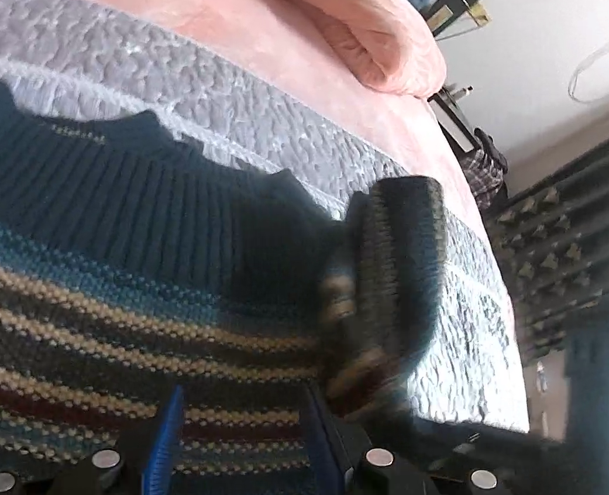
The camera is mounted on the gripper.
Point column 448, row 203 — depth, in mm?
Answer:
702 millimeters
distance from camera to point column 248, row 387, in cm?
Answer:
17.7 centimeters
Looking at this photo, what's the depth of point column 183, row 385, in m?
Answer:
0.154 meters
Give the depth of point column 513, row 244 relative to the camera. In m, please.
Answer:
2.317 meters
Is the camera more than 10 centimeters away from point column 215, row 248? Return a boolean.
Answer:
True
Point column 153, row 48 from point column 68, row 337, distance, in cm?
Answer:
29.4 centimeters
